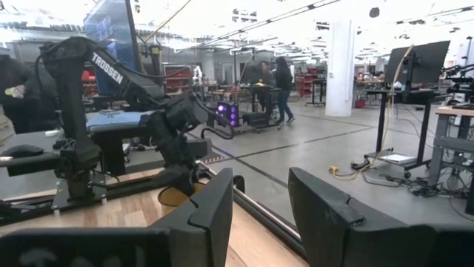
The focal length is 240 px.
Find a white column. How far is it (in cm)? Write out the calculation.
Position in the image: (341, 67)
Edges: (338, 116), (343, 19)
Size in pixels = √((343 - 338)² + (116 - 19)²) = 97 px
Actual size ≈ 224.9 cm
Distance from the camera = focal length · actual size / size in pixels = 240 · 224.9 / 97 = 556.5 cm
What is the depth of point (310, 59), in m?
6.770
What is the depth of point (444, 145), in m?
2.519
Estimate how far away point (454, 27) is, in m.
4.864
